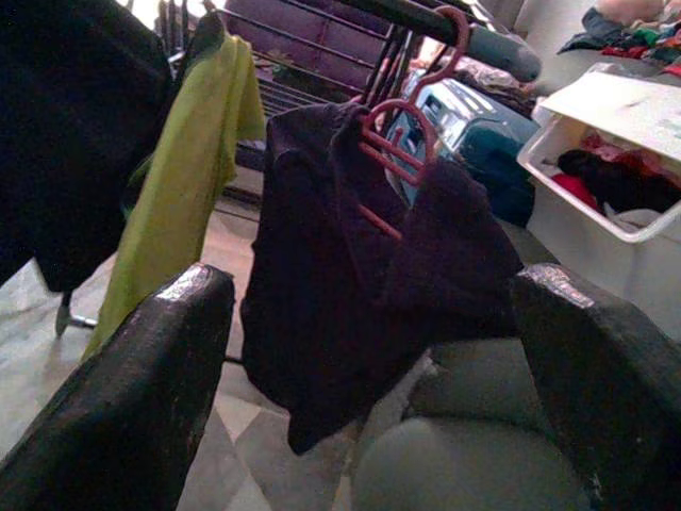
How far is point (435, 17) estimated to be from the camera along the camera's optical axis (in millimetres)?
323

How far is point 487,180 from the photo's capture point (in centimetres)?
80.3

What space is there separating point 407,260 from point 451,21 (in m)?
0.18

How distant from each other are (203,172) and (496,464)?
0.43 meters

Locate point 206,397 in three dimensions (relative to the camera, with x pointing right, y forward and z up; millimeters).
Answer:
(-28, 90, -31)

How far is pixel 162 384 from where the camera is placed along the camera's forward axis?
0.210 ft

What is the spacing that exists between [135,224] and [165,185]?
0.04 metres

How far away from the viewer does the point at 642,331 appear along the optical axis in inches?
2.63

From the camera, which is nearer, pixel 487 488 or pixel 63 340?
pixel 487 488

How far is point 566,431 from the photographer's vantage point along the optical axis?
8.1 cm

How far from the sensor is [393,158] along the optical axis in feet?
1.34

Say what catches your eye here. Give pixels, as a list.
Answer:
- red hanger (400, 128)
- dark garment (350, 286)

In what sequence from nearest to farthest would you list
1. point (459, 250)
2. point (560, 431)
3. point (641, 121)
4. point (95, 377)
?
point (95, 377)
point (560, 431)
point (459, 250)
point (641, 121)

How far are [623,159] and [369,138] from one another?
49.6 centimetres

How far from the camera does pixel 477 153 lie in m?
0.80

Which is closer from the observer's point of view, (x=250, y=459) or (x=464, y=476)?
(x=464, y=476)

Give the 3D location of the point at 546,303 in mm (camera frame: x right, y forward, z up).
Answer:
(41, 85, -11)

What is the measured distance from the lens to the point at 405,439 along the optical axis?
1.715 feet
